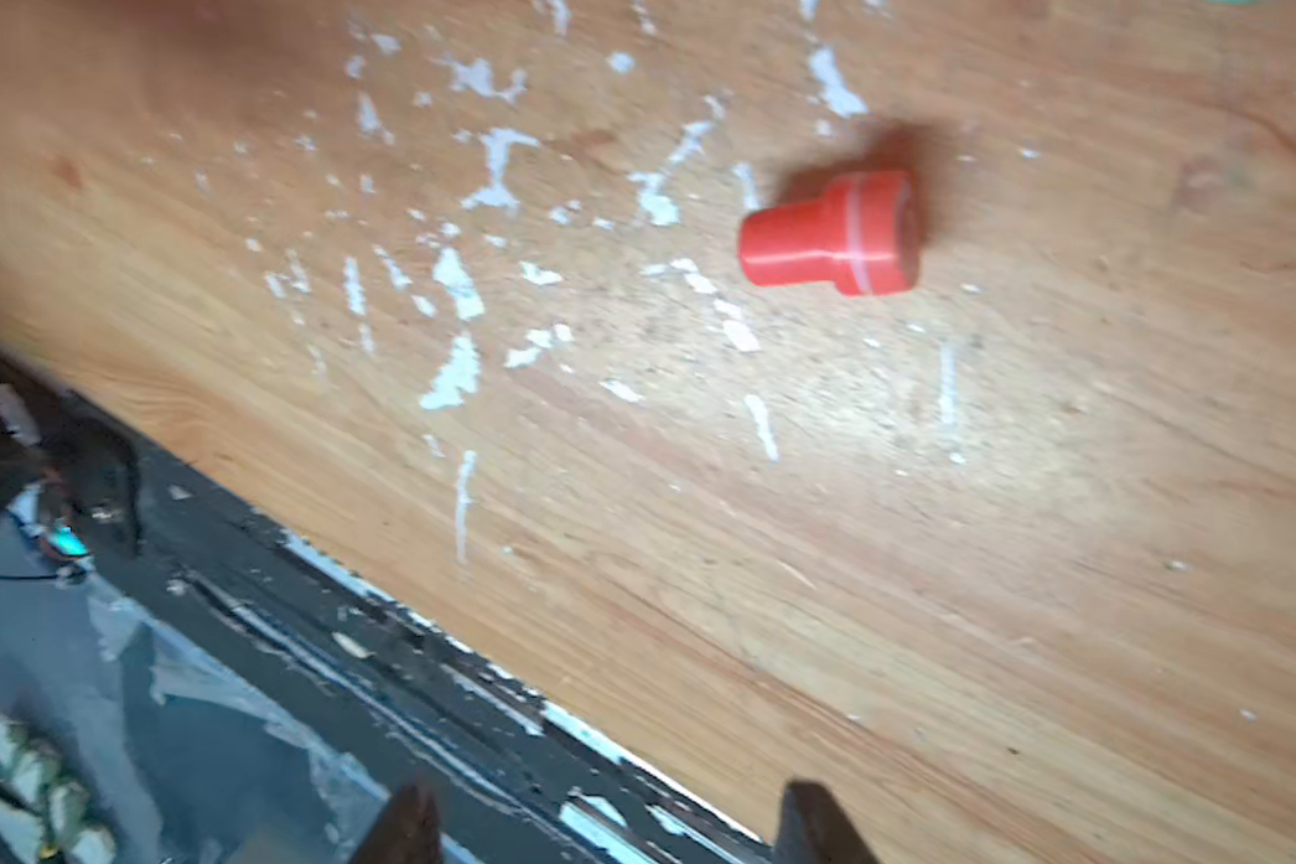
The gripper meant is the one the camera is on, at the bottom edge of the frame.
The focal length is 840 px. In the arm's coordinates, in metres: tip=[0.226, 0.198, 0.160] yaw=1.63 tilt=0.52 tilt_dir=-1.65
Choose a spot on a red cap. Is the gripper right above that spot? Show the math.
Red cap: pixel (845, 237)
Spot straight below the gripper: (899, 367)
Gap right in the image ≈ -0.011 m
Gap up in the image ≈ 0.036 m
Image right, in the arm's axes = (cos(yaw), sin(yaw)) = (cos(1.63), sin(1.63)) = (-0.059, 0.998)
Image up, in the arm's axes = (-sin(yaw), cos(yaw)) = (-0.998, -0.059)
Move = gap right · image right + gap up · image up = -0.011 · (-0.059, 0.998) + 0.036 · (-0.998, -0.059) = (-0.035, -0.013) m
Goal = tip + move = (0.226, 0.198) + (-0.035, -0.013) = (0.191, 0.185) m
Distance to move = √((-0.035)² + (-0.013)²) = 0.037 m
Lined up (within 0.02 m)? 0.037 ≥ 0.02, so no
